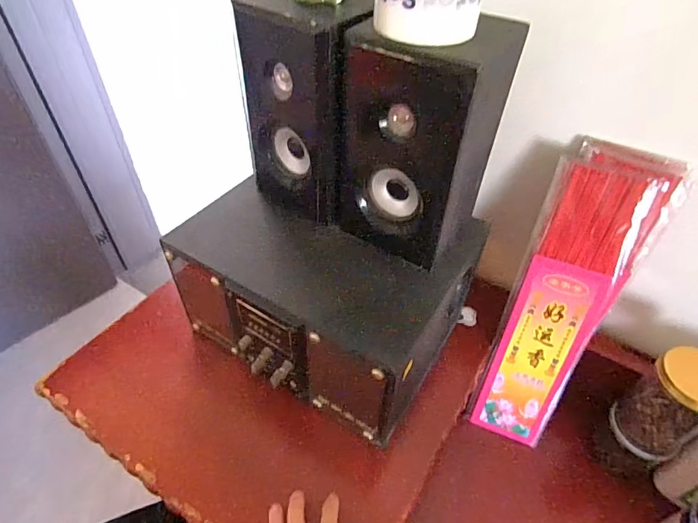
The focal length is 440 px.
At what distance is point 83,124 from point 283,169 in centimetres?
119.2

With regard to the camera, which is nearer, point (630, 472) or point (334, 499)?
point (334, 499)

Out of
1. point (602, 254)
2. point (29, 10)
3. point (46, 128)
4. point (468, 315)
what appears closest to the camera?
point (602, 254)

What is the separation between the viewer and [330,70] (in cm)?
40.6

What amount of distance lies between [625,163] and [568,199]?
0.219ft

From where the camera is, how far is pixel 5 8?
1.128 m

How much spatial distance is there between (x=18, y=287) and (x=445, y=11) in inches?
67.62

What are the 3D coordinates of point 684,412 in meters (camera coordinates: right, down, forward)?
(0.407, 0.184, 0.525)

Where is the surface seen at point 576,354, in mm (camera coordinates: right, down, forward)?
(298, 122, 570)

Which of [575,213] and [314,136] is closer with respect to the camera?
[314,136]

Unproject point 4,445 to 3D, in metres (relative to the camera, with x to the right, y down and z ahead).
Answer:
(-1.188, 0.639, 1.503)

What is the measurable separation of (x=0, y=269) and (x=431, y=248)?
161.3cm

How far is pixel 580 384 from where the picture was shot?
2.101 feet

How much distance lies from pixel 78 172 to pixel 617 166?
154.1 cm

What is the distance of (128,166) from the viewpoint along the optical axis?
5.201 ft

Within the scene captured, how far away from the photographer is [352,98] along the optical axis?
0.413 meters

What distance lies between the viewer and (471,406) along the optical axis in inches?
25.43

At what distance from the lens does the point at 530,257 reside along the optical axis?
1.848 feet

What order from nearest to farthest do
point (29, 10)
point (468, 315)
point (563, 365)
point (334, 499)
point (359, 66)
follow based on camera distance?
point (359, 66), point (334, 499), point (563, 365), point (468, 315), point (29, 10)

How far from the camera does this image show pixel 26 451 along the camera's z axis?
4.986 feet

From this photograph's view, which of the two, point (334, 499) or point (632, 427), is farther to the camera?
point (632, 427)

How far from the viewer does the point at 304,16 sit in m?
0.396

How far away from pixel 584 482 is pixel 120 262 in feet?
5.331
